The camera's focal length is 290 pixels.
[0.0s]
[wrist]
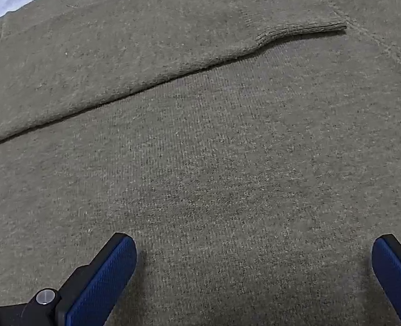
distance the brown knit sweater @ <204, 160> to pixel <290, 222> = 2.1in
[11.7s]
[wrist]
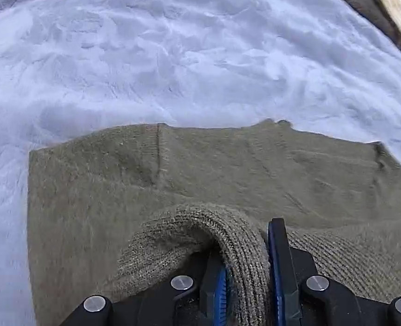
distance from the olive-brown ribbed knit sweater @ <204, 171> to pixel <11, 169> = 5.3in
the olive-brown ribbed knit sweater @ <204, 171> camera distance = 7.7in
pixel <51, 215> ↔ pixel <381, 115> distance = 13.5in
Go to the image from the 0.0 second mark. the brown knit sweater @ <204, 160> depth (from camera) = 5.9in
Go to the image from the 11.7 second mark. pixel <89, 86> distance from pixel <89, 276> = 5.3in
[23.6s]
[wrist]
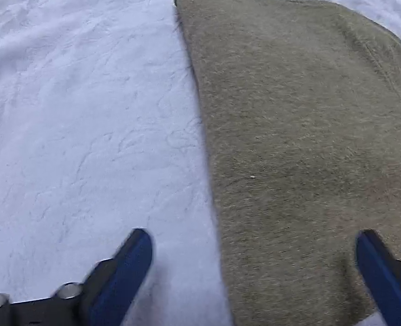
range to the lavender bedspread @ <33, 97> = 8.3in
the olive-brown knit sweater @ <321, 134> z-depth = 5.8in
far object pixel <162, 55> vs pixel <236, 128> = pixel <162, 55>
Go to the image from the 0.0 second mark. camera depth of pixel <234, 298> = 4.7in
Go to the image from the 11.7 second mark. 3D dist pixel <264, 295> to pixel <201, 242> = 1.3in
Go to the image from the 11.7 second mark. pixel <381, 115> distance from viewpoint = 11.4in
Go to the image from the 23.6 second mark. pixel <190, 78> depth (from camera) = 8.7in
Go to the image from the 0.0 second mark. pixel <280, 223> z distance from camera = 5.2in
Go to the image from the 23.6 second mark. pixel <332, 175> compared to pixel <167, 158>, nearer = pixel <332, 175>
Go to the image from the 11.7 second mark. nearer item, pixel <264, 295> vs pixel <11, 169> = pixel <264, 295>
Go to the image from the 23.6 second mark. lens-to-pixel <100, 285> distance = 3.1in
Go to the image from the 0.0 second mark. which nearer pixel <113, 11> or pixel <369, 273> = pixel <369, 273>
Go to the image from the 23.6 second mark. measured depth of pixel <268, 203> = 5.3in
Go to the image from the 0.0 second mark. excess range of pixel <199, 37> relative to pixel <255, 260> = 2.7in
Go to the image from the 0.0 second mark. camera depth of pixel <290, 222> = 5.2in
